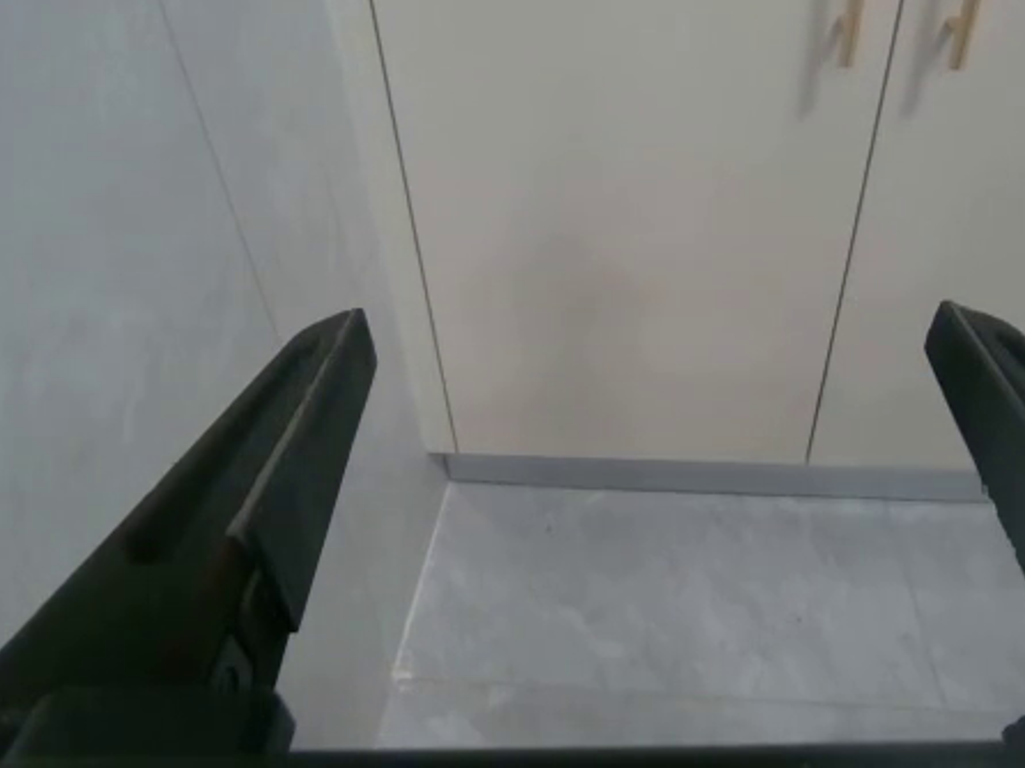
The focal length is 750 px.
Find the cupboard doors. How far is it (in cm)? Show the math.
Pixel: (626, 171)
Opposite edges: (412, 202), (858, 202)
Apparent size = 858 - 412 = 446 px
Real size ≈ 37.3 cm
Distance = focal length × real size / apparent size = 750 × 37.3 / 446 = 62.7 cm
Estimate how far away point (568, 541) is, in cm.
85.6
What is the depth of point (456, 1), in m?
0.534
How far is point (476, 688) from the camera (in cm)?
72.4
